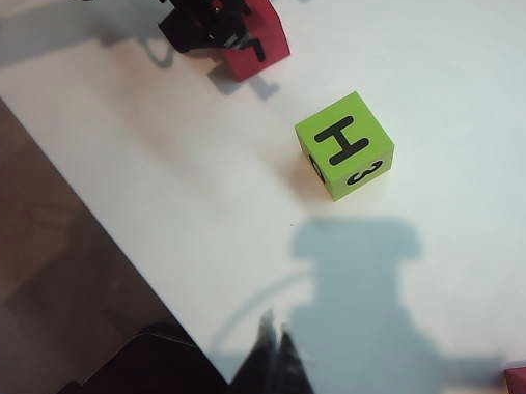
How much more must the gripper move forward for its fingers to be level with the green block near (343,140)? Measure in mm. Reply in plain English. In the pointing direction, the distance still to close between the jaws and the green block near (343,140) is 220 millimetres.
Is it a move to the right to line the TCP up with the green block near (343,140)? Yes
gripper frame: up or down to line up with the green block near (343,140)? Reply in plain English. In the gripper's frame, the vertical direction toward the green block near (343,140) is down.
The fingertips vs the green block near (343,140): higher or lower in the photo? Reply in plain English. In the photo, the fingertips appear lower than the green block near (343,140).
